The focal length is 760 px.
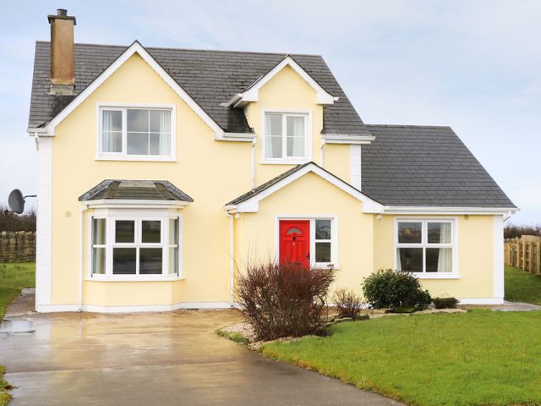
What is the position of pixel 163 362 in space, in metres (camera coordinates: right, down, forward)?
(-1.80, 2.68, 12.70)

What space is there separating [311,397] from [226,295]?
13.0 metres

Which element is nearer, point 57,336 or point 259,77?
point 57,336

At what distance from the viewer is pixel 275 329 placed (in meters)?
14.6

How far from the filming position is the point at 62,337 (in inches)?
626

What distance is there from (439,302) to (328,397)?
11.1 metres

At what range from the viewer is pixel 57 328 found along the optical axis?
691 inches

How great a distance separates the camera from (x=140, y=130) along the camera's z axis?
74.1ft

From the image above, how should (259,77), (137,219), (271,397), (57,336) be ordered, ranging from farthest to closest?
1. (259,77)
2. (137,219)
3. (57,336)
4. (271,397)

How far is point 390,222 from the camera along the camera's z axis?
2411 centimetres

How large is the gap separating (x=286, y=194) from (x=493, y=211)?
7.16 meters

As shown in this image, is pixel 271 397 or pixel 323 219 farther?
pixel 323 219

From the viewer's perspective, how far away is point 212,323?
60.7 ft

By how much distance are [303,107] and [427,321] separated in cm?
921

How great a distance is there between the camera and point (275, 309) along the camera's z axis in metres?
14.7

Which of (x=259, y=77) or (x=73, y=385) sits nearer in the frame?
(x=73, y=385)

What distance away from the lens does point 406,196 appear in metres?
24.3

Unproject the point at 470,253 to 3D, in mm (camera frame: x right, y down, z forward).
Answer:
(6471, 1628, 24453)

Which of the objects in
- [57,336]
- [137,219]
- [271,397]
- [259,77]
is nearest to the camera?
[271,397]

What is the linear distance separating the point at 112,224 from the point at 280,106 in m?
6.38

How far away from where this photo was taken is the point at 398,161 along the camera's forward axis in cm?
2589

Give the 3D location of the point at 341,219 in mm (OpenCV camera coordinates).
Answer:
(2108, 487, 22297)

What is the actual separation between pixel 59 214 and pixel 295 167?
700cm
